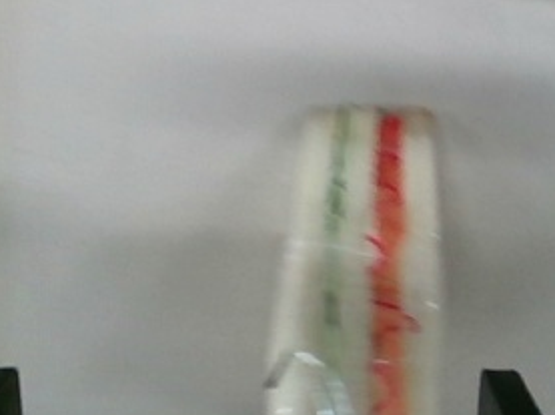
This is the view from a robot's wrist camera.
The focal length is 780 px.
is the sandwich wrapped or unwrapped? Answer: wrapped in clear plastic
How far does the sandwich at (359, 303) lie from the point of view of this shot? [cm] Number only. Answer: 26.8
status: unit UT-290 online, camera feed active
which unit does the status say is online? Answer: UT-290
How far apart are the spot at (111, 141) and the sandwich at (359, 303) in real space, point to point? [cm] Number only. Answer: 12.1
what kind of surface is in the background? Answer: it's a plain, pale grey or whitish surface.
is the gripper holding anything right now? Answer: no, the black fingertips are apart and not gripping anything.
